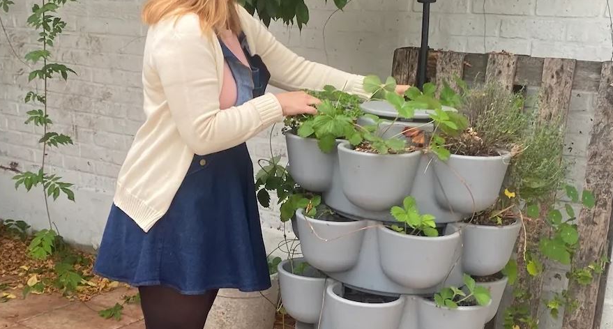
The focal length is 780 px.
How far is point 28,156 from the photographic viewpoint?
453cm

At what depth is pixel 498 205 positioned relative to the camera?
221 cm

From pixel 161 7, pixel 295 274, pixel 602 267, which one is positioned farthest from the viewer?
pixel 602 267

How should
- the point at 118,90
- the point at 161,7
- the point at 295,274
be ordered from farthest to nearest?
the point at 118,90
the point at 295,274
the point at 161,7

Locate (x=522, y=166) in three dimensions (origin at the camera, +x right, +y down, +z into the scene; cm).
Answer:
(61, 0, 223)

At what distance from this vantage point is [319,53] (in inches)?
130

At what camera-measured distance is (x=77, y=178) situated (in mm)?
4316

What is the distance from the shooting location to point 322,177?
7.04 feet

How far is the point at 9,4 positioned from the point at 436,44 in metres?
2.47

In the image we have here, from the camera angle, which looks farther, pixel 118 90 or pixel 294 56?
pixel 118 90

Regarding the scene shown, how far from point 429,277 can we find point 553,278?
105cm

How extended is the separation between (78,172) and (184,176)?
2469mm

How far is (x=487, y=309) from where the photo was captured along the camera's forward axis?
7.10 ft

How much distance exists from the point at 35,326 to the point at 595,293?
2359 millimetres

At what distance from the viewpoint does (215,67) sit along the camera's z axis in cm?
193

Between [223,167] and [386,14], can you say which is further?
[386,14]

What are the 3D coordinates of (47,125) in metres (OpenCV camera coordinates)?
(-1.48, -0.22, 4.37)

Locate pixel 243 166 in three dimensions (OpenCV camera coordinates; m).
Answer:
(-0.18, 0.00, 2.20)

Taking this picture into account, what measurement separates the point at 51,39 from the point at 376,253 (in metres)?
2.44

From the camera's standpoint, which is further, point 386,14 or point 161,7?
point 386,14

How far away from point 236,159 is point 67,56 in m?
2.42

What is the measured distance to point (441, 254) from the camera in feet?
6.53

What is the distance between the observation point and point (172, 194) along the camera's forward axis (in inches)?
79.8
